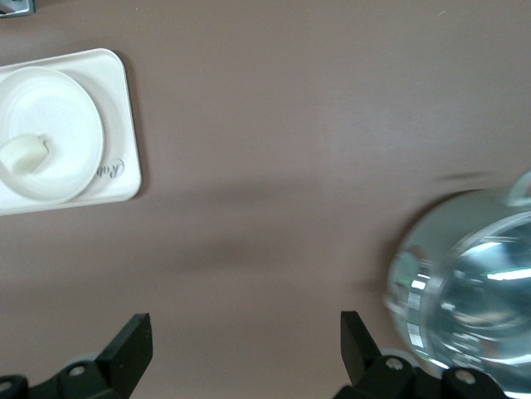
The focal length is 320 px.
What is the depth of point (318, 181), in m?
0.448
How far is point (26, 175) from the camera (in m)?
0.505
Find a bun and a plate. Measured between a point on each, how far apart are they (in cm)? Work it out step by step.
Bun: at (22, 154), depth ≈ 48.2 cm
Plate: at (59, 125), depth ≈ 48.3 cm
Offset across the image ≈ 7.0 cm
Depth offset = 48.3 - 48.2 = 0.1 cm
Straight-line distance = √(offset across the image² + depth offset²) = √(7.0² + 0.1²) = 7.0 cm
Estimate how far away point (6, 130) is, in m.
0.482
